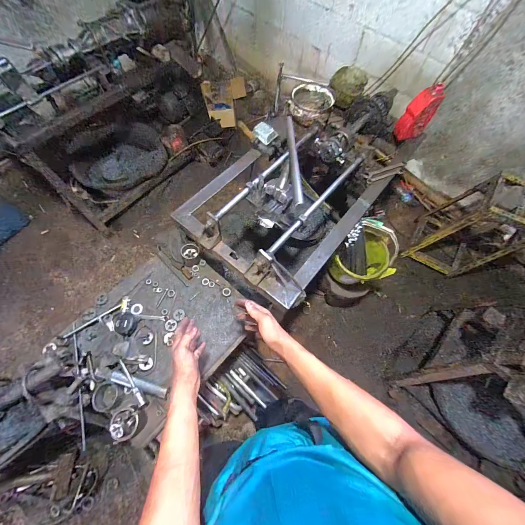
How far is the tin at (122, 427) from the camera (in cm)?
63.3
